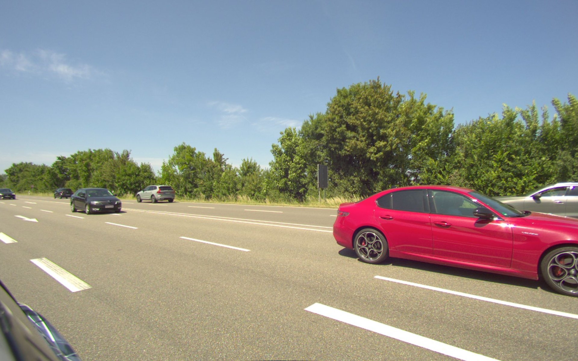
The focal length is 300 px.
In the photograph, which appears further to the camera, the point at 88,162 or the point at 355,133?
the point at 88,162

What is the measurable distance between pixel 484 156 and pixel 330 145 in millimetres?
9996

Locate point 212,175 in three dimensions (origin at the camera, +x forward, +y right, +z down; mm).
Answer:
(34920, -8354, -402)

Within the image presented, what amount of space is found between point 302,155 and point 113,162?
35.8m

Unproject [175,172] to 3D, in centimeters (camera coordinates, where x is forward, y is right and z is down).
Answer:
(3739, -1353, -88)

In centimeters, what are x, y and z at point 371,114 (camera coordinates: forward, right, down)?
(1995, 581, -419)

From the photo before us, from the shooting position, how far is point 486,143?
683 inches

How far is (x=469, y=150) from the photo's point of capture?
62.0ft

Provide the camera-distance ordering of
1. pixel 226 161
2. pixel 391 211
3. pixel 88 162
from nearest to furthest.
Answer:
pixel 391 211
pixel 226 161
pixel 88 162

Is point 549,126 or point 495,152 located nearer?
point 549,126

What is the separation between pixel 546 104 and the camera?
53.3 ft

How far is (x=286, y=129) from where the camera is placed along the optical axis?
1107 inches

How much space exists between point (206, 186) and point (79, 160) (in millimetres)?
37592

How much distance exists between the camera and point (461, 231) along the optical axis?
469 centimetres

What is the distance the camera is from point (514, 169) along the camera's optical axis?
16236 mm

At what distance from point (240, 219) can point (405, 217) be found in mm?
9300

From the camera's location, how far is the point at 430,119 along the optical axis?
19831mm

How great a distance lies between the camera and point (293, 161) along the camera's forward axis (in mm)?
26894

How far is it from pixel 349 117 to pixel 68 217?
1807 cm

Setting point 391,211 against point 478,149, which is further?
point 478,149

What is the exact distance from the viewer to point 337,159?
23.8 m

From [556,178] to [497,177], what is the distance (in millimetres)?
2443

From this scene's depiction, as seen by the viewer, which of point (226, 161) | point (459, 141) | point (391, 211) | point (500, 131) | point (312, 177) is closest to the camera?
point (391, 211)
